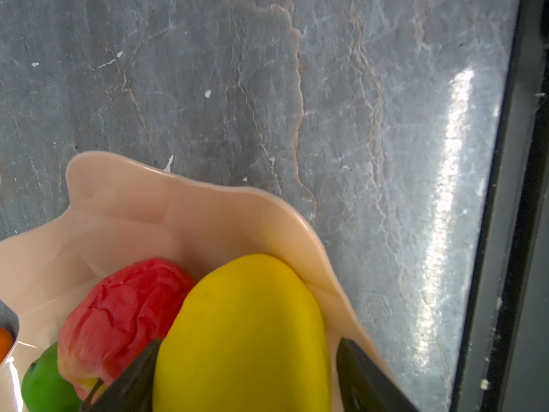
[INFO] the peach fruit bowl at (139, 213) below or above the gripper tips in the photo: Above.
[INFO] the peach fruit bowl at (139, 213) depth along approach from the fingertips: 7.2 centimetres.
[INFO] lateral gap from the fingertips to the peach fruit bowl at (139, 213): Left by 6.5 centimetres.
